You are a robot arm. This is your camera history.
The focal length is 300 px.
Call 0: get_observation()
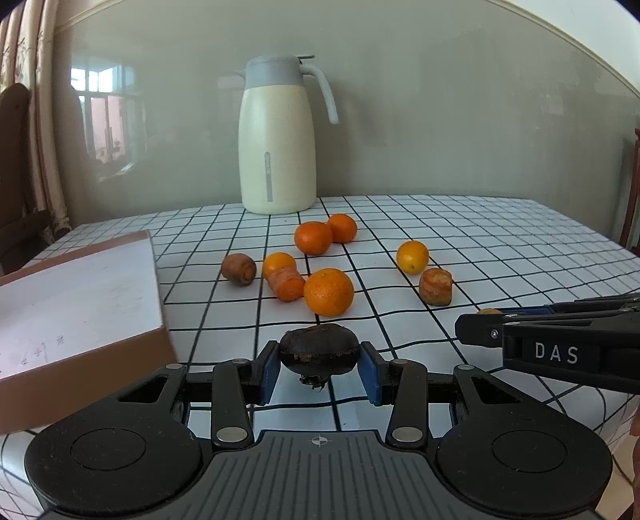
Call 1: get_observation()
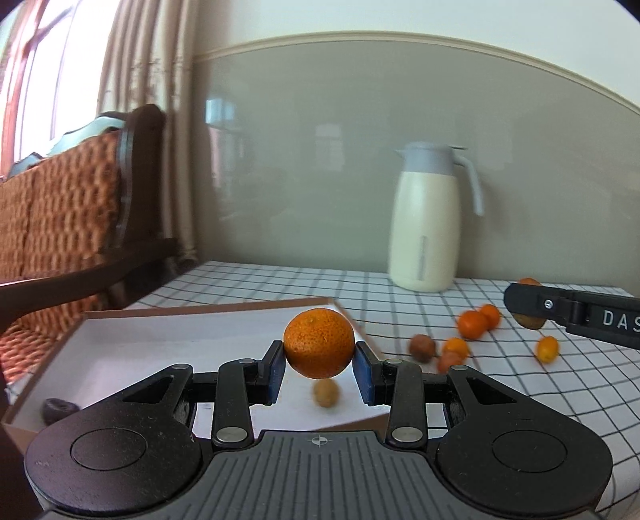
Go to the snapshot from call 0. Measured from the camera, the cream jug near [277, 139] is 17 inches away.
